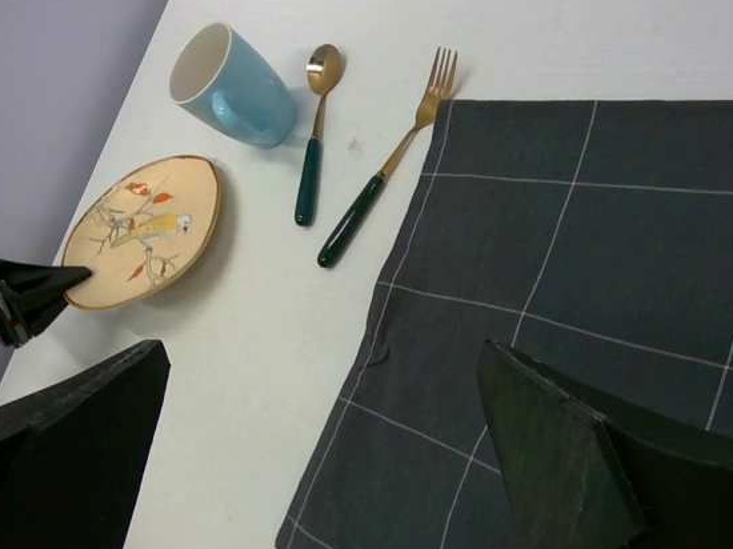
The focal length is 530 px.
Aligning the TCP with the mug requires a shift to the left.
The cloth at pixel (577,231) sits 8.8 inches from the gripper's fingertips.
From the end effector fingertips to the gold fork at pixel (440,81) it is 12.8 inches.
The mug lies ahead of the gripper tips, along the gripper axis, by 12.6 inches.
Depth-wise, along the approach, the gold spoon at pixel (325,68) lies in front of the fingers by 14.9 inches.
